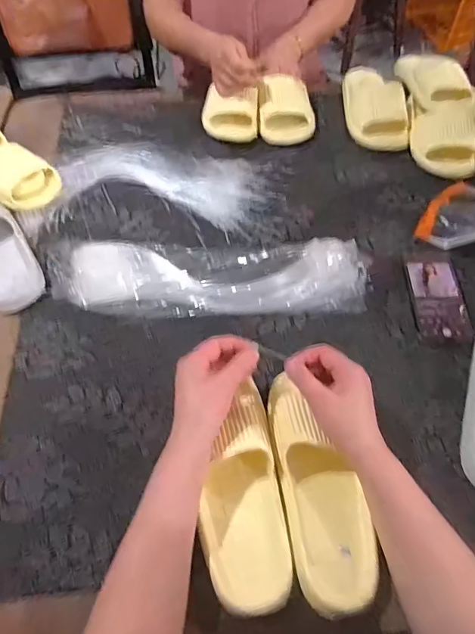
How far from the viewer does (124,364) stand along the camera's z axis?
59.6cm

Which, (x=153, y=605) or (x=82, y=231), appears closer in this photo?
(x=153, y=605)

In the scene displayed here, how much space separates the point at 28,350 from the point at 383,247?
0.54m

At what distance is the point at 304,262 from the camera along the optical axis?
66.0 cm

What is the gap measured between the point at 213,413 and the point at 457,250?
0.48 metres

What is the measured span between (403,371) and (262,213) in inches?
13.46

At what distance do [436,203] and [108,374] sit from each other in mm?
587

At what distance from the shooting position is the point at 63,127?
0.87 m

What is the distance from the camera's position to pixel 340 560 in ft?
1.48

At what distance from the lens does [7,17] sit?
1.90 metres

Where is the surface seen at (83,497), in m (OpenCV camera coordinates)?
(-0.168, 0.197, 0.496)

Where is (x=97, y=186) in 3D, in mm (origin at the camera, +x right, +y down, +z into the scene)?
(-241, -224, 781)

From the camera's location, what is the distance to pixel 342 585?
43.7 centimetres

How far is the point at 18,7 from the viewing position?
1912 mm

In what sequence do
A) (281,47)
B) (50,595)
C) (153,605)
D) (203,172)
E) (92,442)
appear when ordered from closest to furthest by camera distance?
(153,605)
(50,595)
(92,442)
(203,172)
(281,47)

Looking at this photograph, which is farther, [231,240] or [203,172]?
[203,172]

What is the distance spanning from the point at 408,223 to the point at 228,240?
0.966ft

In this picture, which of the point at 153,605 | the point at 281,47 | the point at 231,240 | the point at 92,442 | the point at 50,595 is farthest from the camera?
the point at 281,47

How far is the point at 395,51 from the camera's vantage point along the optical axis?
7.933 feet

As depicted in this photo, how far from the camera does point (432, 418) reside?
0.56m

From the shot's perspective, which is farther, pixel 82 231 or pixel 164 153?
pixel 164 153

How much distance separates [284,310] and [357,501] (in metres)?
0.27

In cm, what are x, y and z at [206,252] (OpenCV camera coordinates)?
(-4.7, -10.0, 70.2)
